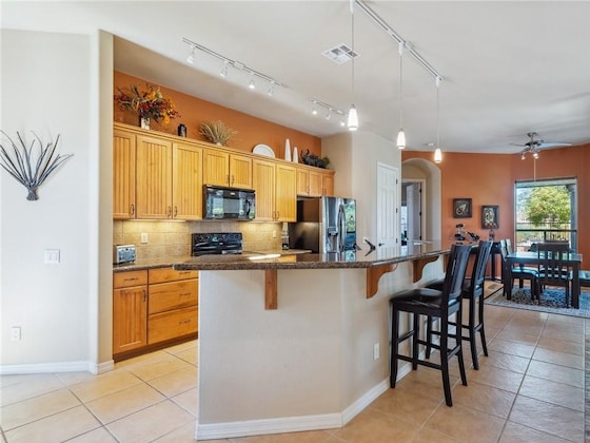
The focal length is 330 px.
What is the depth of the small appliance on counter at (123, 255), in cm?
326.2
